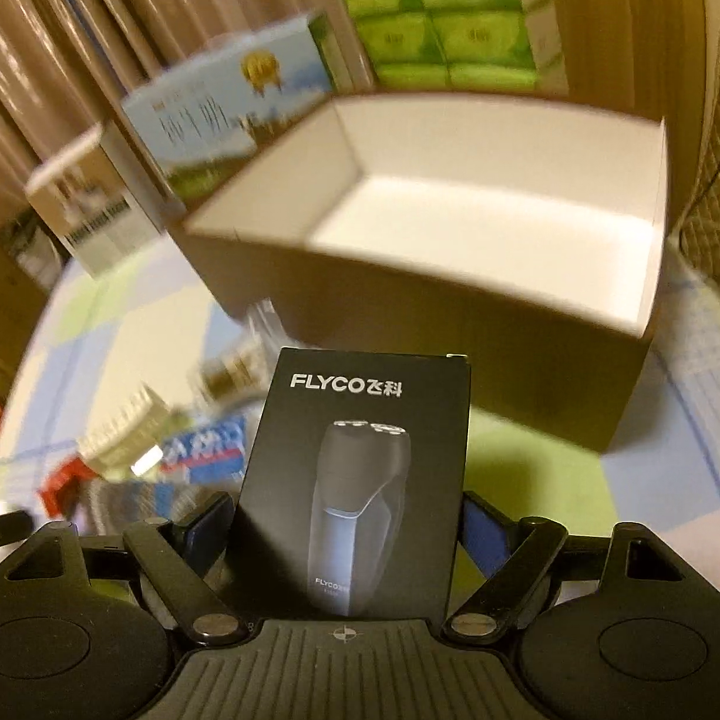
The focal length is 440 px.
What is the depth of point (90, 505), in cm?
29.5
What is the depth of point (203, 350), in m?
0.41
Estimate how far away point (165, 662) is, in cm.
4.7
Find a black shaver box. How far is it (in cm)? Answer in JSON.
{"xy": [346, 520], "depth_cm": 12.5}
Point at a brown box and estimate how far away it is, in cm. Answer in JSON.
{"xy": [490, 229], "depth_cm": 37.3}
